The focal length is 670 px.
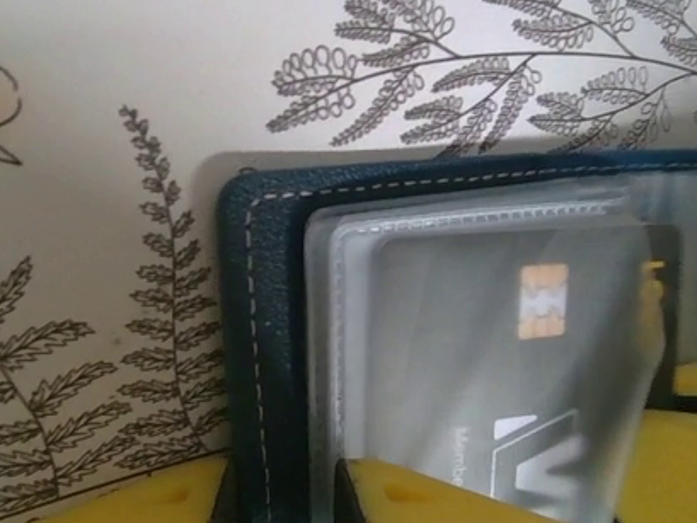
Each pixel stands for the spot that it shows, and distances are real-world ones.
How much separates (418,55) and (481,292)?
0.124 ft

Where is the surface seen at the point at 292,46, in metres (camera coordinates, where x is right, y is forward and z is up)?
(-0.008, 0.087, 0.028)

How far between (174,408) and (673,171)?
4.11 inches

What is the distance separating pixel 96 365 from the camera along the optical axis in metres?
0.081

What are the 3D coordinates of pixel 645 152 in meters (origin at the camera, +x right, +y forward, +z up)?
(0.055, 0.129, 0.020)

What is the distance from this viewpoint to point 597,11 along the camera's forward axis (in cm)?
11.8

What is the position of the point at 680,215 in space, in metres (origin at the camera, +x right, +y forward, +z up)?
(0.066, 0.139, 0.009)

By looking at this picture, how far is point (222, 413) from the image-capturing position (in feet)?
0.305

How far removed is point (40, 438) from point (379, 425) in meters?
0.047

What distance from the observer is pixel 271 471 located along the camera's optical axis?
92mm

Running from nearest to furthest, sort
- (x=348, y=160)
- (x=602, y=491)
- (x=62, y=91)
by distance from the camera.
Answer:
(x=62, y=91) → (x=348, y=160) → (x=602, y=491)

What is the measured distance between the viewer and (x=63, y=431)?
80 mm

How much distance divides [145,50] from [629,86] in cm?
9.1

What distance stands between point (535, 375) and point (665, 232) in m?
0.044

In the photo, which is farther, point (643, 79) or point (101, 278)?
point (643, 79)

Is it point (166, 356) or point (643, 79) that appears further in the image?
point (643, 79)

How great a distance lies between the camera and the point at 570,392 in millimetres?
120

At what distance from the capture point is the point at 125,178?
0.078 metres

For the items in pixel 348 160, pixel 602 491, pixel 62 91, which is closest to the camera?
pixel 62 91

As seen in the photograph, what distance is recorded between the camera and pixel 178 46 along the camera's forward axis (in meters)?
0.079

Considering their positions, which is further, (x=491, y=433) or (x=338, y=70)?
(x=491, y=433)

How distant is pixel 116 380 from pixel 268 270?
0.024 meters

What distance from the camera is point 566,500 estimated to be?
0.122 meters
